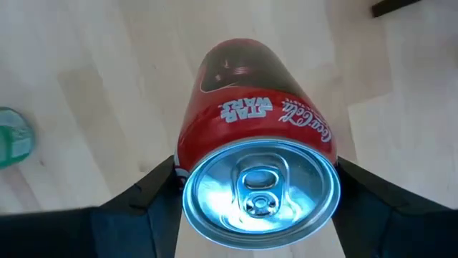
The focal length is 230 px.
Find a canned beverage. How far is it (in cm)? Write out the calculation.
Location: (255, 153)
Edge pixels: (175, 152), (331, 134)
Apparent size = sqrt((331 - 175)^2 + (152 - 134)^2) = 157 px
Actual size: about 5.5 cm
Depth = focal length * actual size / apparent size = 230 * 5.5 / 157 = 8.1 cm
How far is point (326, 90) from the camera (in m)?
0.234
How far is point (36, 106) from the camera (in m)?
0.257
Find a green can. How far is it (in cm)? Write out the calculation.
Location: (16, 132)
Edge pixels: (17, 112), (17, 162)
Apparent size = 162 - 112 = 50 px
Actual size: about 5.2 cm
Depth = focal length * actual size / apparent size = 230 * 5.2 / 50 = 23.9 cm
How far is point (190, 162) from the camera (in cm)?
7.9
